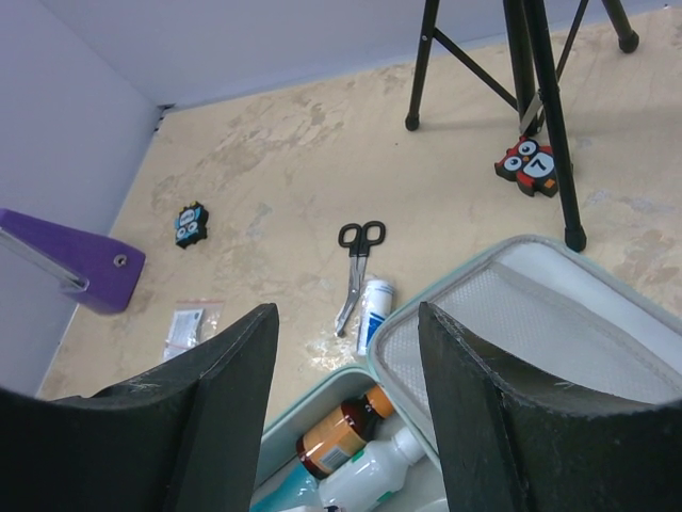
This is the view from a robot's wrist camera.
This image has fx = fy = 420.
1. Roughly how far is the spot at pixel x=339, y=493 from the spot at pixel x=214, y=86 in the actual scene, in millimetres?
It's about 746 millimetres.
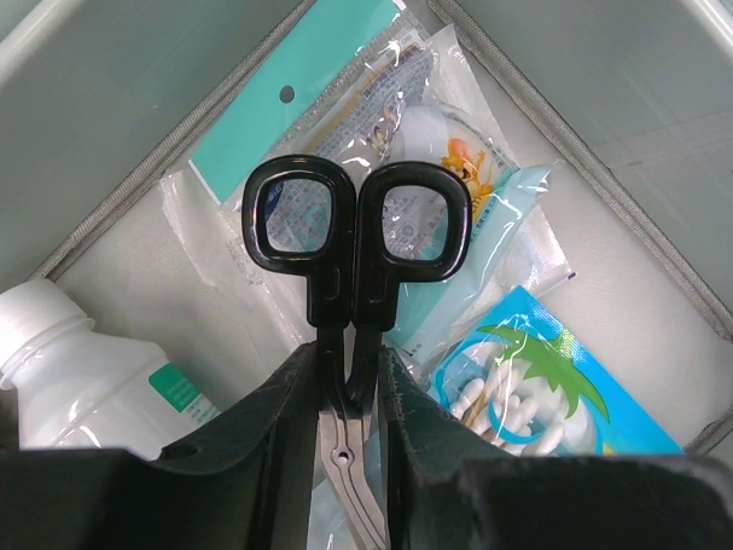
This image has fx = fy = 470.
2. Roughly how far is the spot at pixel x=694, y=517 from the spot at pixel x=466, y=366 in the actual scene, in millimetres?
It's about 129 millimetres.
